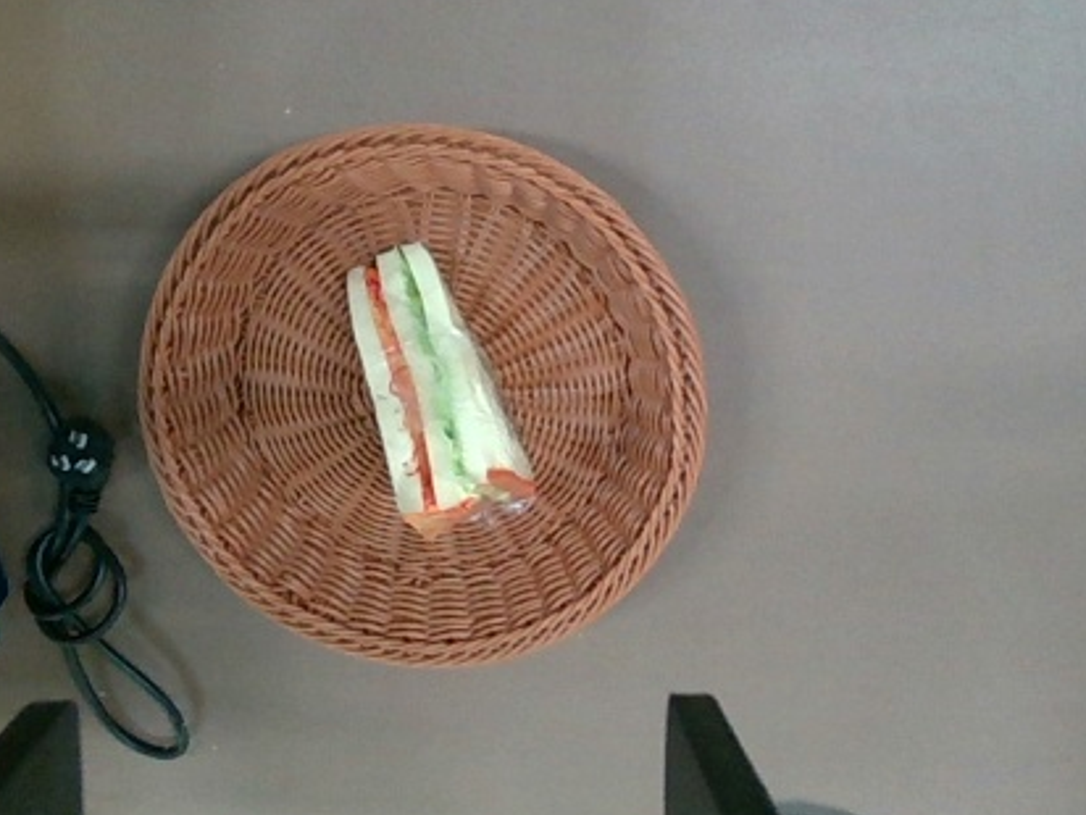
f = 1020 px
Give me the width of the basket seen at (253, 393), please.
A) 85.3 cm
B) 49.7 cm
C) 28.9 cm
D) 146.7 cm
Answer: C)
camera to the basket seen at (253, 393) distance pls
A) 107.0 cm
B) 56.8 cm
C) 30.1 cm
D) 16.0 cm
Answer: B)
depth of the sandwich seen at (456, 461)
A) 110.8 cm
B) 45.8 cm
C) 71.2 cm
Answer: B)
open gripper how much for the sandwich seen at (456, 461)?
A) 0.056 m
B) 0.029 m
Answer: A)
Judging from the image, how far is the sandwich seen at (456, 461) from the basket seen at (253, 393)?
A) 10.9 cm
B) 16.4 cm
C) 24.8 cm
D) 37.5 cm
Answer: B)
